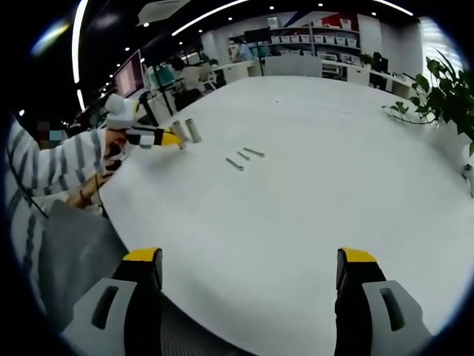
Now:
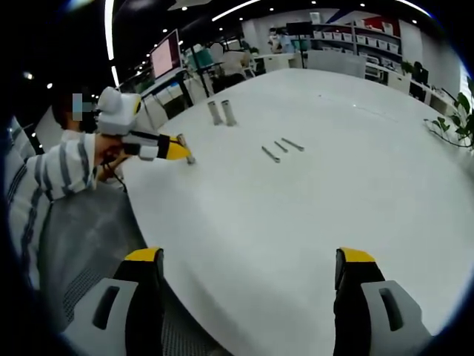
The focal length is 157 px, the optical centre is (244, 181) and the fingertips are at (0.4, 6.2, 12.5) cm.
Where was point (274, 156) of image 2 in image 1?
[238, 165]
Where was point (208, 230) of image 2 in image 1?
[187, 239]
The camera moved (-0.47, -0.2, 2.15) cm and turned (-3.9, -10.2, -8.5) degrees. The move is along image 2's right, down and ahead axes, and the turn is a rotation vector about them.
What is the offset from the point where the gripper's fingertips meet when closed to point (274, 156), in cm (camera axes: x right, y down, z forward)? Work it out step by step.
Same point in image 1: (238, 165)
Lens distortion: small
With the camera's turn undone = (238, 165) rotated by (3.9, 10.2, 8.5) degrees = (269, 155)
Parallax in x = 269 - 274 = -5 px, too small to triangulate
Depth ~ 25.6 cm
Right of the camera ~ 5.1 cm
Down from the camera ~ -4.1 cm
Offset = (right, down, depth) - fingertips = (5.1, -4.1, 25.6) - (0.4, 6.2, 12.5) = (4.7, -10.3, 13.1) cm
Between the fingers? no
